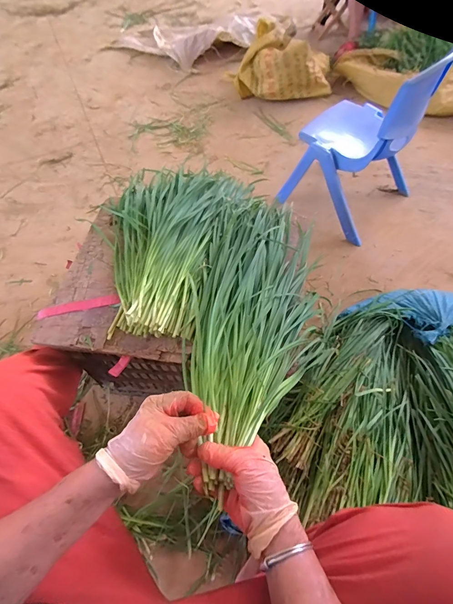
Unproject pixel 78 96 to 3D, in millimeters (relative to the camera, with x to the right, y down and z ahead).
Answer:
(-760, -1051, 1655)

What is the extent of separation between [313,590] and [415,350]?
2.088 feet

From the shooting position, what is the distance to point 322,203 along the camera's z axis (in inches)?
46.55

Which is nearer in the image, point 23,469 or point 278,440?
point 23,469

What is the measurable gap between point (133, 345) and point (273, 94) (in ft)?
4.756

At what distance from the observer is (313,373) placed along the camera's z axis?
71.0 centimetres

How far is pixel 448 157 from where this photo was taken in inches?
49.64

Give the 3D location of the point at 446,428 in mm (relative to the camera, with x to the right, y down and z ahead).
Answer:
(450, 259, 661)

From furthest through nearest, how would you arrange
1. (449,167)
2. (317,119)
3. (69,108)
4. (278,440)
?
(69,108), (449,167), (317,119), (278,440)

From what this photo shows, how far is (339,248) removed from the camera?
1053 millimetres

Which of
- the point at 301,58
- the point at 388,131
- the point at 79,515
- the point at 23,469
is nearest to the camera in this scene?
the point at 79,515

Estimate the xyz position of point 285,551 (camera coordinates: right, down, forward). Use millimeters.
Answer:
(60, 250, 324)

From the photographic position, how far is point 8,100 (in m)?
1.685

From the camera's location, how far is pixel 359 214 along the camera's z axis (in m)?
1.134

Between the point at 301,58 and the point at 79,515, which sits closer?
the point at 79,515

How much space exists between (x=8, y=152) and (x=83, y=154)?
33.3 cm

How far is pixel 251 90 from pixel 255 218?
1.170 meters

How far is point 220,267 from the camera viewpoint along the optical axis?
615mm

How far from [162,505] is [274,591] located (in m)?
0.438

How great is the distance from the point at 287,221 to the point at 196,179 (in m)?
0.235

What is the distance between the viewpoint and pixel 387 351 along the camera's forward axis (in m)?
0.763

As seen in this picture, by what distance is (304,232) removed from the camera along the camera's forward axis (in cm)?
70.3
